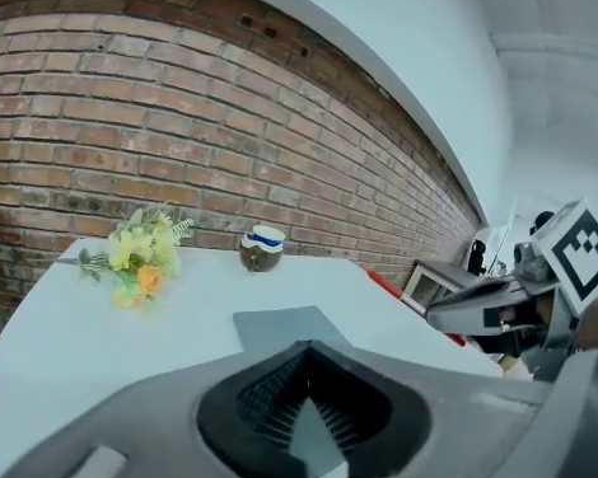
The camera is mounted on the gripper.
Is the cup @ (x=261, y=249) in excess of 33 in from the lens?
no
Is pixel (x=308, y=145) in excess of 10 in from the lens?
yes
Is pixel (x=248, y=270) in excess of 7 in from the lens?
yes
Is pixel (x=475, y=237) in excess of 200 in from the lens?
no
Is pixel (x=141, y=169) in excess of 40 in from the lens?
no
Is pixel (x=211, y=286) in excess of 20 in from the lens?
no
